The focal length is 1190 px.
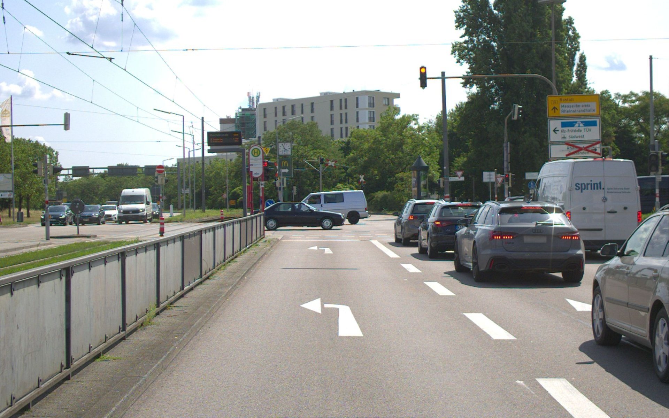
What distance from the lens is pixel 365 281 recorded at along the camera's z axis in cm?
2089

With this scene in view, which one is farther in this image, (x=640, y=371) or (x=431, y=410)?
(x=640, y=371)

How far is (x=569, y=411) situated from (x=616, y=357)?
313 cm

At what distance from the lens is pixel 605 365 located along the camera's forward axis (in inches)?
426

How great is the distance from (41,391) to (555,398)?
3.81 metres

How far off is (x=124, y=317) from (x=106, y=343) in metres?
0.93

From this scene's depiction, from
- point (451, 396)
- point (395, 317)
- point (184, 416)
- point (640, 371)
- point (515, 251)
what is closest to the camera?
point (184, 416)

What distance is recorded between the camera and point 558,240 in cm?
2068

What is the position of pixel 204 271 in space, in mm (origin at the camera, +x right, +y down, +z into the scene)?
(-1999, 1043, 18675)

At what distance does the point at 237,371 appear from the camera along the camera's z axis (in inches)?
407

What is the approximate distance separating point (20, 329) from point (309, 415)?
209 cm

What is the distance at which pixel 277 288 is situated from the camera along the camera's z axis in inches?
761

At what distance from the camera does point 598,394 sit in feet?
30.3

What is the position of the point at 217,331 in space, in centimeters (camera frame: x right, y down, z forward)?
(-127, 140, 1320)

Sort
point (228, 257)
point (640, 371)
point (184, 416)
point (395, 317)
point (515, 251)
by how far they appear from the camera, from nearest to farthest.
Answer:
point (184, 416) → point (640, 371) → point (395, 317) → point (515, 251) → point (228, 257)

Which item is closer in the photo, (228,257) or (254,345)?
(254,345)

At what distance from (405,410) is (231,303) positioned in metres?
8.28

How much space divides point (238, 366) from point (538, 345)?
3382mm

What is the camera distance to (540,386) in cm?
969

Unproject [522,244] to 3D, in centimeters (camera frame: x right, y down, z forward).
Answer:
(331, 68, 2074)

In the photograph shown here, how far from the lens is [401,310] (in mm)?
15840

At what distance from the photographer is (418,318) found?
1484cm

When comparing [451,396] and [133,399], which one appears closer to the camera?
[133,399]
